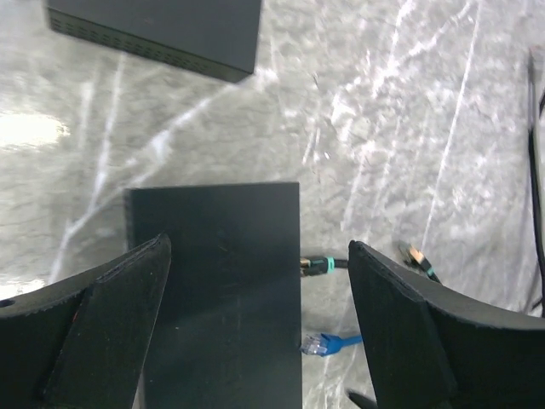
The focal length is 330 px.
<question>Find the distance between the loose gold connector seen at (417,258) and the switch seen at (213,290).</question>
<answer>7.7in</answer>
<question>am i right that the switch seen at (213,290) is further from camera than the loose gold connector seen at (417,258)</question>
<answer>no</answer>
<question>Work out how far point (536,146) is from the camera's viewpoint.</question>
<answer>16.6in</answer>
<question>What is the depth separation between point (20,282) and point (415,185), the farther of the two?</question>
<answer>5.7in</answer>
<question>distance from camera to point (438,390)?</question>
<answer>2.8in</answer>
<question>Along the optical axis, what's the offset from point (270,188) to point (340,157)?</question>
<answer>2.3in</answer>
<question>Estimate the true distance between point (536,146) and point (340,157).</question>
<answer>13.2in</answer>
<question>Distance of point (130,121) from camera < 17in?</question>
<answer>yes</answer>
